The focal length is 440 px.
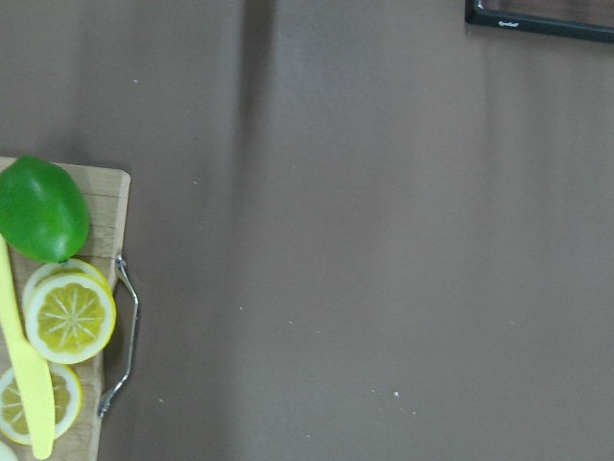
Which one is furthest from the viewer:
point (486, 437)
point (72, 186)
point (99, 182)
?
point (486, 437)

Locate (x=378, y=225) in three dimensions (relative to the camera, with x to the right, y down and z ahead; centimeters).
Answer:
(5.6, -0.3, 35.2)

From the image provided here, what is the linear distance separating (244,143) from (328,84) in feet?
0.28

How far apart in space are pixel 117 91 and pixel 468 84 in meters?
0.28

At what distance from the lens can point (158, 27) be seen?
35.2cm

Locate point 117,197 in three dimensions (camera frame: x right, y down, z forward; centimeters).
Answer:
(-13.9, -2.3, 32.2)

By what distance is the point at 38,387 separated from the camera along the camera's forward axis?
0.30m

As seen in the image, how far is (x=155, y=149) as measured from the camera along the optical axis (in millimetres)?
344

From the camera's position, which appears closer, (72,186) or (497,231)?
(72,186)

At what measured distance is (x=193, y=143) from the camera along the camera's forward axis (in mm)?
346

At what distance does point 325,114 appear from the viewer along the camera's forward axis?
0.36 m

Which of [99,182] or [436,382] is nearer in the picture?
[99,182]

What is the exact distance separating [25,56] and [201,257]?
0.21 m

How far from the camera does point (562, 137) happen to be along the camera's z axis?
369mm

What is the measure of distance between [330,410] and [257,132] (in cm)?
22.2

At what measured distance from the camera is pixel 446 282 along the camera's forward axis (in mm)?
352

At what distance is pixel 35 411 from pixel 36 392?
0.50 inches

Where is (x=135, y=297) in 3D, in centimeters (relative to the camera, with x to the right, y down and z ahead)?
(-12.7, 5.0, 32.6)

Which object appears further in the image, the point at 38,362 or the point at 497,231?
the point at 497,231

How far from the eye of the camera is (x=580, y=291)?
36.0 cm

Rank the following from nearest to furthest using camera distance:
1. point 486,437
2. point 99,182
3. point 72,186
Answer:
point 72,186 < point 99,182 < point 486,437

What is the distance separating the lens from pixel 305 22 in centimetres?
36.1

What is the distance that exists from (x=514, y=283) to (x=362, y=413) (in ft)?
0.52
